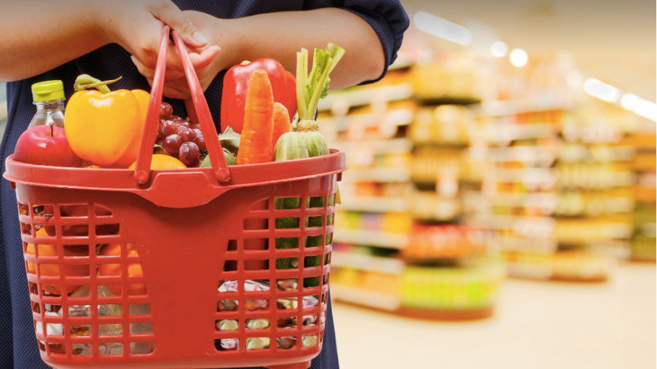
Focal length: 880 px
How much jaw opening does the orange carrot at (x=258, y=121) require? Tell me briefly. -> For the orange carrot at (x=258, y=121), the width is 35 mm.
need width of the yellow bell pepper at (x=105, y=122)
Tell me briefly. -> The yellow bell pepper at (x=105, y=122) is approximately 105 mm in width.
How far from the camera would you say the basket carry grip at (x=199, y=113) is? Tell me briefly. -> The z-distance from the camera to the basket carry grip at (x=199, y=113) is 977 mm.
